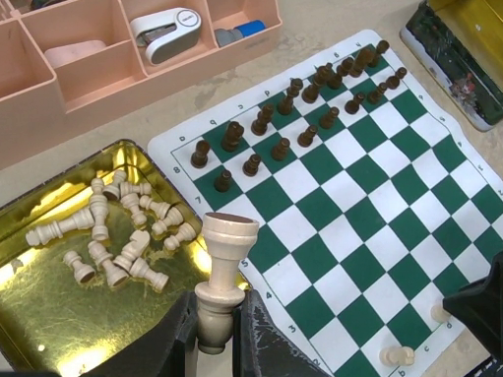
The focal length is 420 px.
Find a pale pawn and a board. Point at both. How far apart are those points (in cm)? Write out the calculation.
Pale pawn: at (44, 233), depth ≈ 34.3 cm
Board: at (383, 207), depth ≈ 44.9 cm
Offset across the image ≈ 31.1 cm
Depth offset = 44.9 - 34.3 = 10.6 cm
Total distance = √(offset across the image² + depth offset²) = √(31.1² + 10.6²) = 32.9 cm
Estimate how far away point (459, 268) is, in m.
0.45
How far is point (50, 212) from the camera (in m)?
0.36
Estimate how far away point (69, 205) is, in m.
0.36
